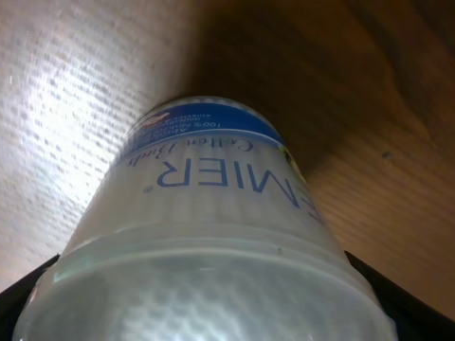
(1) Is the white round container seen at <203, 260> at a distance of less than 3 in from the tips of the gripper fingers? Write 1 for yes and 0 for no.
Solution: 1
